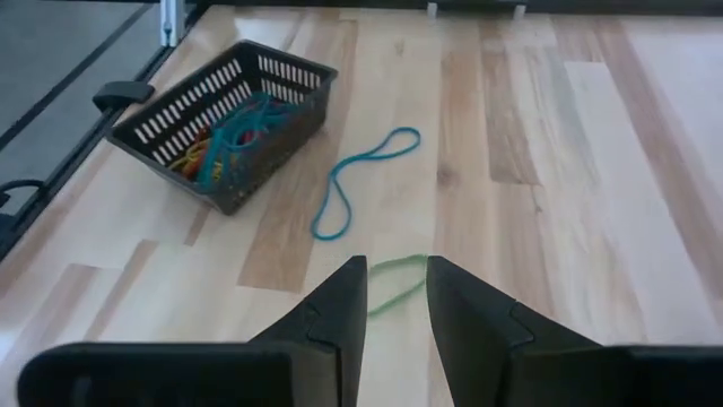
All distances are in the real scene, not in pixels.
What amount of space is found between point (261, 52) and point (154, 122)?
0.373 ft

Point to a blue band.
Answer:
[340, 166]

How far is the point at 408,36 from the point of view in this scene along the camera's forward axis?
17.22 inches

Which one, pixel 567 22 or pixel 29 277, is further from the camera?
pixel 567 22

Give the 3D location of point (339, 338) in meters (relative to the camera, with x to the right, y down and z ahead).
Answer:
(-0.004, 0.022, 0.061)

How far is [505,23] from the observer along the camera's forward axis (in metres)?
0.448

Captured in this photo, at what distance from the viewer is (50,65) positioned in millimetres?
1541

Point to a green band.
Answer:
(398, 280)

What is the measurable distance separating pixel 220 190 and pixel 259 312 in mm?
86

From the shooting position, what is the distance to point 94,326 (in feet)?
0.782

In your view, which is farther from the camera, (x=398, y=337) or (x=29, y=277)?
(x=29, y=277)

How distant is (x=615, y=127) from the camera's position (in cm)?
33.2

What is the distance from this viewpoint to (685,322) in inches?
8.87

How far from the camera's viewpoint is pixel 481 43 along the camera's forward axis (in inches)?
16.66

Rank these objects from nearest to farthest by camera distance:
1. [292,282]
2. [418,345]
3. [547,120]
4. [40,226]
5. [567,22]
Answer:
[418,345] < [292,282] < [40,226] < [547,120] < [567,22]

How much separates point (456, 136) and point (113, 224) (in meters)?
0.296

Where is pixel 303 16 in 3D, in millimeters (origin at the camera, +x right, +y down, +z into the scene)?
(-80, -249, 478)

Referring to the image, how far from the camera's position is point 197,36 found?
456 mm

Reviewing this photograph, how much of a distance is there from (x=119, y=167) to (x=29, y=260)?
0.097 meters
